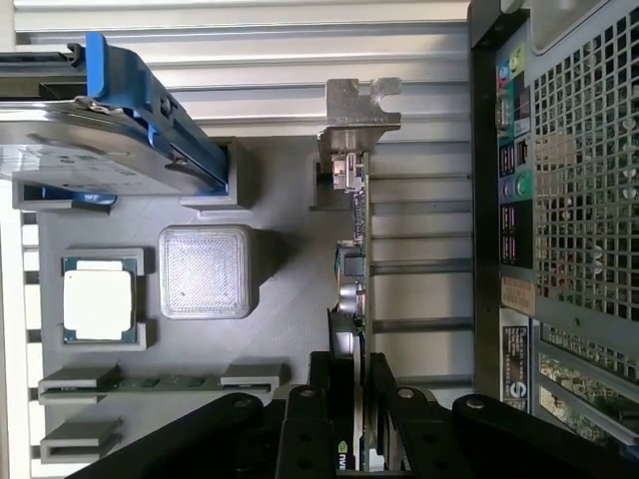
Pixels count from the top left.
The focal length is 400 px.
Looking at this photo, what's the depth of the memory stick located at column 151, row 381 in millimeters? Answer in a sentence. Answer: The memory stick located at column 151, row 381 sits 249 mm from the camera.
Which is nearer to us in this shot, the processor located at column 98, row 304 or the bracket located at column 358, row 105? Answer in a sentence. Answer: In this photo, of the processor located at column 98, row 304 and the bracket located at column 358, row 105, the one closer to the camera is the bracket.
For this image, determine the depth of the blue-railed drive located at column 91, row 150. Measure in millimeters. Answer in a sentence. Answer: In this image, the depth of the blue-railed drive located at column 91, row 150 is roughly 141 mm.
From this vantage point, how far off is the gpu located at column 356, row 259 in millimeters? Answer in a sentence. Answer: Seen from the camera, the gpu located at column 356, row 259 lies at a depth of 168 mm.
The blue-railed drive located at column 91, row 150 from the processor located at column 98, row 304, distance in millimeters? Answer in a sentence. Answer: Taking depth into account, the blue-railed drive located at column 91, row 150 and the processor located at column 98, row 304 are 135 mm apart.
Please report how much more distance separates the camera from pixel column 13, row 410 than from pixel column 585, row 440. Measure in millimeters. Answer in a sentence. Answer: Pixel column 13, row 410 is more remote from the camera than pixel column 585, row 440 by 174 mm.
